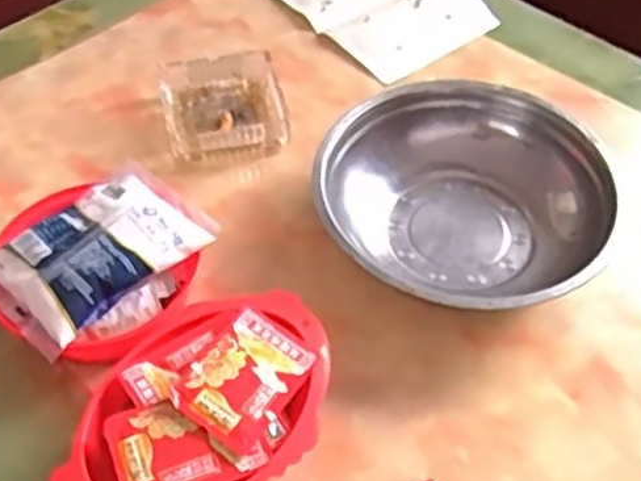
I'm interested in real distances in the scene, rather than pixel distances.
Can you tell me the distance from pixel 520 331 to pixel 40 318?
1.257ft

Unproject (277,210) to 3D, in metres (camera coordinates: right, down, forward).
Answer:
(-0.041, -0.028, 0.786)

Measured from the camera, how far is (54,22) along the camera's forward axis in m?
0.98

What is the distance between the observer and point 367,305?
2.343 feet

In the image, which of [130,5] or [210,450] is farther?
[130,5]

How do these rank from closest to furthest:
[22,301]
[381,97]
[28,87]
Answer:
[22,301] < [381,97] < [28,87]

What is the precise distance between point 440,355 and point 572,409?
0.11m

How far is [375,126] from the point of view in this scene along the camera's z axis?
787 mm

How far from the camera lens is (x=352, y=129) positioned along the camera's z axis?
2.529 feet

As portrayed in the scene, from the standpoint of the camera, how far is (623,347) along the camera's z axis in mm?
682

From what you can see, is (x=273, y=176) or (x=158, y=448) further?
(x=273, y=176)

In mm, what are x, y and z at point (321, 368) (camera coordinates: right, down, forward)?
(1, 95, 615)

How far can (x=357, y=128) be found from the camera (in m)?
0.78

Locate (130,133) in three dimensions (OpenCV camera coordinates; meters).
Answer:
(-0.197, -0.112, 0.862)

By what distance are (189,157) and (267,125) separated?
0.08 metres

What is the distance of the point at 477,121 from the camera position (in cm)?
76.2

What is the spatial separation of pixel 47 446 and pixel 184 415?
126mm

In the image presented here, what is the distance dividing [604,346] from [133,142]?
49.7 cm

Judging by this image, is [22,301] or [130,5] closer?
[22,301]

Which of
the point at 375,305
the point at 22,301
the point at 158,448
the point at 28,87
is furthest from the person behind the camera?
the point at 28,87

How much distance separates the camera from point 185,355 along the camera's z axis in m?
0.62

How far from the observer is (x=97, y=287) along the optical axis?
63.9 cm

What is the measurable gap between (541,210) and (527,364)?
0.14m
